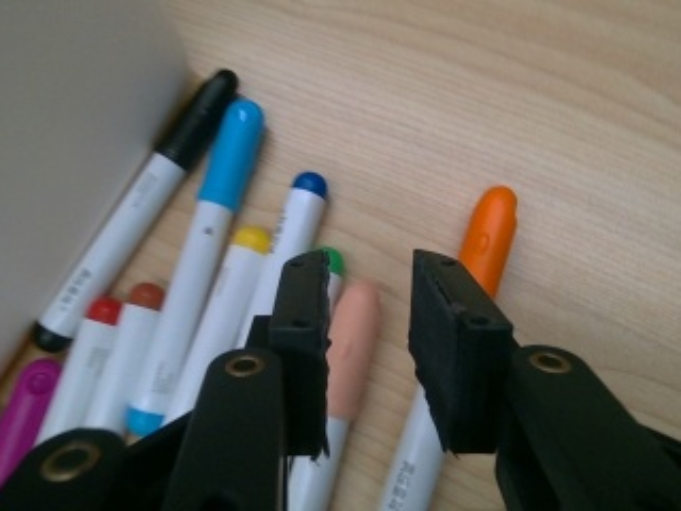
In terms of depth, which comes first from the camera: pixel [233, 58] or pixel [469, 418]? Tell me briefly. Pixel [469, 418] is nearer the lens.
Need depth of pixel [499, 41] from the camera. Tell me briefly. Maybe 196 mm.
How far are pixel [556, 314] and pixel [233, 58] from each other? Tell me briefly. Somewhere around 174 mm.
For this image, is the camera closer to pixel [273, 133] or not, when compared with pixel [556, 314]? Yes or no? no
How far is pixel [582, 411] from pixel [273, 133]? Tell me briefly. roughly 168 mm
Roughly how far is pixel [271, 113] from pixel [469, 418] in the actual scene? Tell me briefly. It comes to 162 mm.
